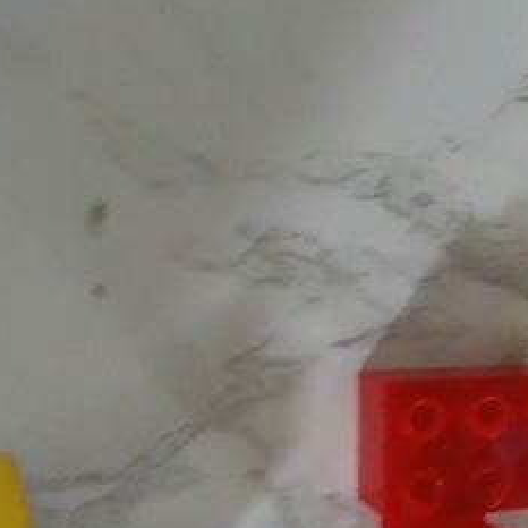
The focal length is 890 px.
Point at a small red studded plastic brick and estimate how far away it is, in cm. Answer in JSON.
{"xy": [452, 440], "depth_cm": 20.1}
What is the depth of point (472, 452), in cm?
20.2
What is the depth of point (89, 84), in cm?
19.7
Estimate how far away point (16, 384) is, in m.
0.191
